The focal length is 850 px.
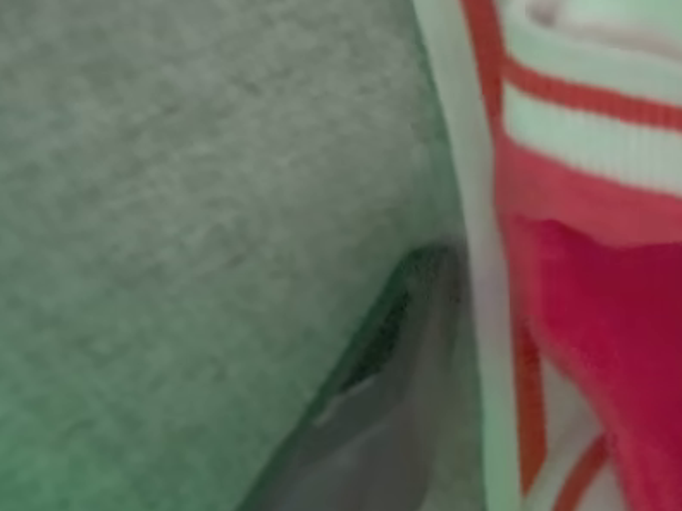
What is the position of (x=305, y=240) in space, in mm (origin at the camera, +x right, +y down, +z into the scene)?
(-3, -2, 89)

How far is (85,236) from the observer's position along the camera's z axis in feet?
0.277

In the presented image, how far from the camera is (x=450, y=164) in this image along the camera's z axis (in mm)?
92

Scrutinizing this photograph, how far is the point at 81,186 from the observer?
0.273 ft

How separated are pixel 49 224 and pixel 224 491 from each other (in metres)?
0.031

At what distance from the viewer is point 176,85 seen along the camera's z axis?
8.2 centimetres

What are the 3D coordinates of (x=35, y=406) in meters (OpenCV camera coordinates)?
(-0.025, 0.013, 0.087)

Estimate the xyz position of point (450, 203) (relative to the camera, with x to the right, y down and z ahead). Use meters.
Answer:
(0.011, -0.006, 0.093)

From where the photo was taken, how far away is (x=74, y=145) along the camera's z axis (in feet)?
0.269

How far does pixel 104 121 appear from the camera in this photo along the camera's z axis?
0.269 feet

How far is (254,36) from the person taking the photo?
0.083 m

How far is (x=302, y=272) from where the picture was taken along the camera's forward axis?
3.55 inches

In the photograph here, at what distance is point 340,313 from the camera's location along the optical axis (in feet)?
0.303
